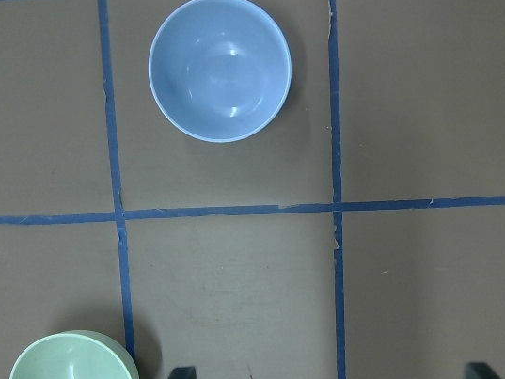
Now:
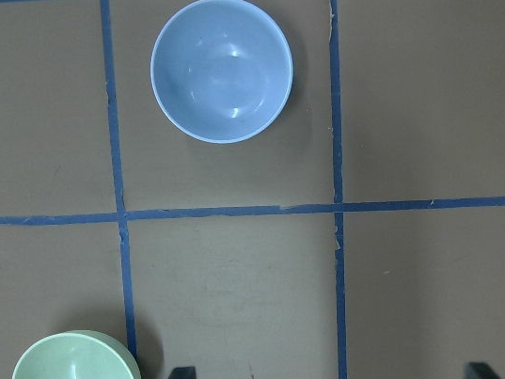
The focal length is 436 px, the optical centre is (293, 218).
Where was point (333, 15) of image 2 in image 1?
[332, 13]
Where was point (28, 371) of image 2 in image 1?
[26, 372]
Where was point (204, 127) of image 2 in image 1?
[202, 126]
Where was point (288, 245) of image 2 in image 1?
[287, 245]
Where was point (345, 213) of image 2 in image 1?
[344, 213]
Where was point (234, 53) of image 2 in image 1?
[232, 51]
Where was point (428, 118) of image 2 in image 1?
[427, 117]
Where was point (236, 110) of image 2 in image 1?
[234, 109]
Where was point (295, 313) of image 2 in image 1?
[294, 313]
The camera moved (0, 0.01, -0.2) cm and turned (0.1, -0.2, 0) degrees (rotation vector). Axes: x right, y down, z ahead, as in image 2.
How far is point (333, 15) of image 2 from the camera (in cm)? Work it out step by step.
In image 1: (332, 13)
Lens distortion: small
Corrected for the turn = (332, 13) rotated by (-0.1, 0.2, 0) degrees = (334, 14)
Disparity in x = 334 − 333 = 1 px, too small to triangulate
Depth ≈ 45.5 cm
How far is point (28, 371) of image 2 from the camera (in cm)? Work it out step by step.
In image 1: (26, 372)
Lens distortion: small
Corrected for the turn = (26, 372) rotated by (-0.1, 0.2, 0) degrees = (28, 373)
Disparity in y = 373 − 371 = 2 px, too small to triangulate
Depth ≈ 46.4 cm
